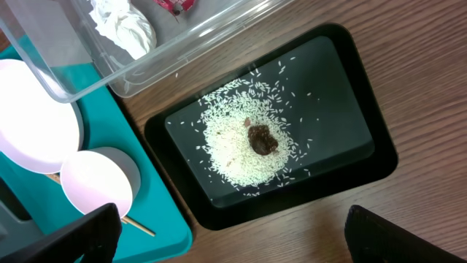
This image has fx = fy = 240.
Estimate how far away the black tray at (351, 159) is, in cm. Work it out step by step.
Real span ≈ 28.4 cm
Edges: (168, 173), (372, 93)
Span in the image = √((372 − 168)² + (173 − 93)²) = 219 px
Depth = focal length × real span / span in the image = 240 × 28.4 / 219 = 31.1 cm
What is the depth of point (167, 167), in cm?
34.4
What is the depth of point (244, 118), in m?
0.32
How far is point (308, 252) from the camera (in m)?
0.37
